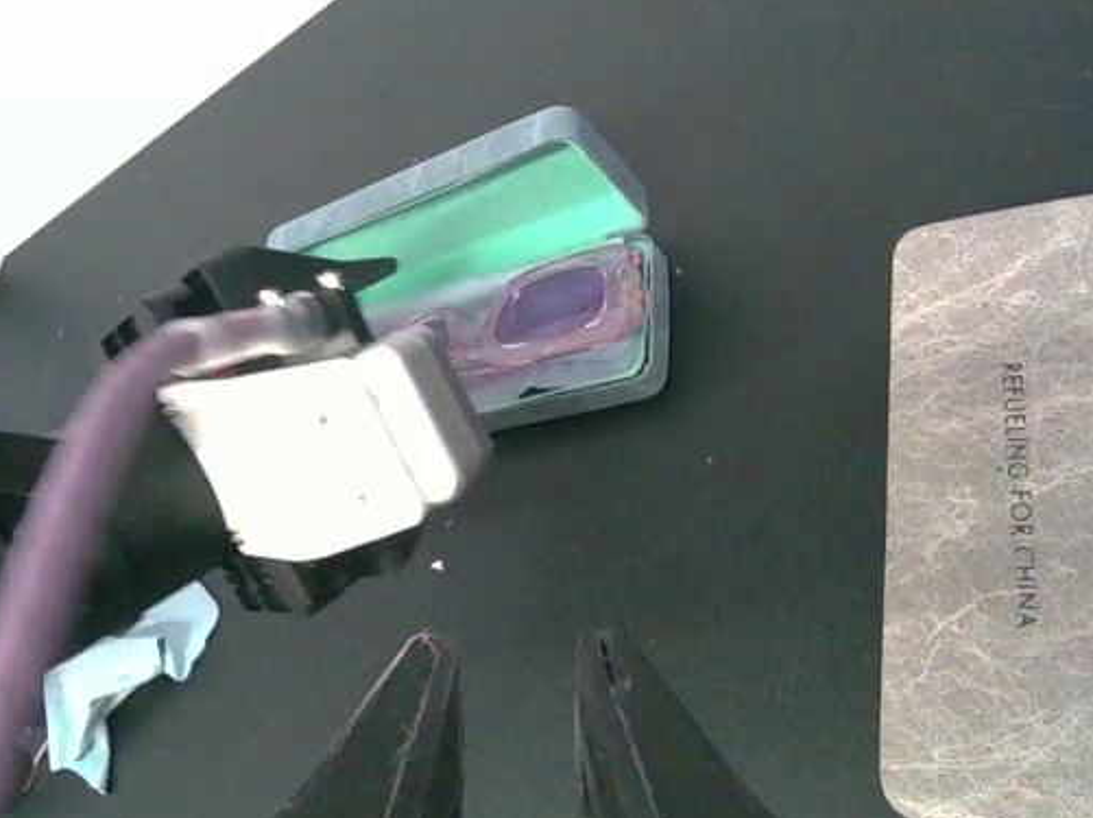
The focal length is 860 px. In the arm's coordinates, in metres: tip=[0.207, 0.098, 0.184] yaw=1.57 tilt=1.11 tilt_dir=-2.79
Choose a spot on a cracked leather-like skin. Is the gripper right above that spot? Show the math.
Cracked leather-like skin: at (1041, 528)
Where the gripper would land: (871, 787)
Offset right in the image ≈ 0.049 m
Offset up in the image ≈ 0.051 m
Image right, in the arm's axes = (cos(yaw), sin(yaw)) = (cos(1.57), sin(1.57)) = (0.001, 1.000)
Image up, in the arm's axes = (-sin(yaw), cos(yaw)) = (-1.000, 0.001)
Move = offset right × image right + offset up × image up = 0.049 × (0.001, 1.000) + 0.051 × (-1.000, 0.001) = (-0.051, 0.049) m
New position = tip + move = (0.207, 0.098) + (-0.051, 0.049) = (0.156, 0.147) m
Distance to move = √((-0.051)² + 0.049²) = 0.071 m
Lined up (within 0.02 m)? 0.071 ≥ 0.02, so no
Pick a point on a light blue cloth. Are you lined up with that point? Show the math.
Light blue cloth: at (164, 644)
Where the gripper would land: (871, 787)
Offset right in the image ≈ -0.326 m
Offset up in the image ≈ 0.083 m
Image right, in the arm's axes = (cos(yaw), sin(yaw)) = (cos(1.57), sin(1.57)) = (0.001, 1.000)
Image up, in the arm's axes = (-sin(yaw), cos(yaw)) = (-1.000, 0.001)
Move = offset right × image right + offset up × image up = -0.326 × (0.001, 1.000) + 0.083 × (-1.000, 0.001) = (-0.083, -0.326) m
New position = tip + move = (0.207, 0.098) + (-0.083, -0.326) = (0.124, -0.228) m
Distance to move = √((-0.083)² + (-0.326)²) = 0.336 m
Lined up (within 0.02 m)? 0.336 ≥ 0.02, so no
